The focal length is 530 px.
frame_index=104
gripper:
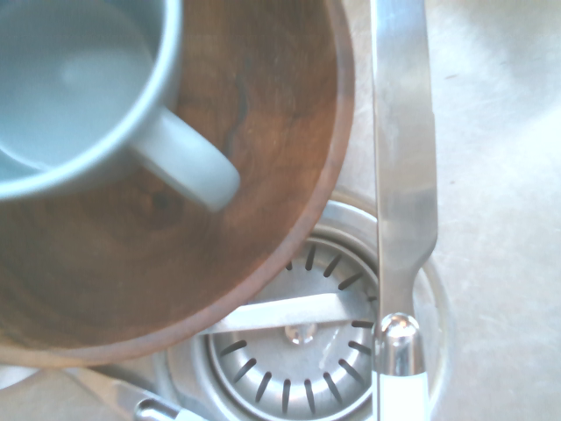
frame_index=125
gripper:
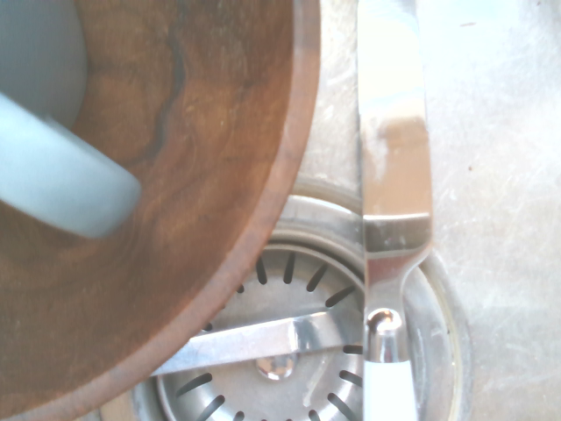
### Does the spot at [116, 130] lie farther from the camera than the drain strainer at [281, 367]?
No

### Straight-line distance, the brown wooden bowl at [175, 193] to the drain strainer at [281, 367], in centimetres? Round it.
8 cm

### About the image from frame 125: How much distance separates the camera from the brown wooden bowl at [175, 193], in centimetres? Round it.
15 cm

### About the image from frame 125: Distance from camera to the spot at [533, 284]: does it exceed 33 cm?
No

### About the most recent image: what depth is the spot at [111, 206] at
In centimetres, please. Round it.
9 cm

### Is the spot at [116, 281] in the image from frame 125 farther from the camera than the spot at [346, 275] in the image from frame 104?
No

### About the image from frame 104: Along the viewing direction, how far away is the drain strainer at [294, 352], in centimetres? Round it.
23 cm

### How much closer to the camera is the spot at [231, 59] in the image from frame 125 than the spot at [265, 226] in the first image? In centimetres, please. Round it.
4 cm

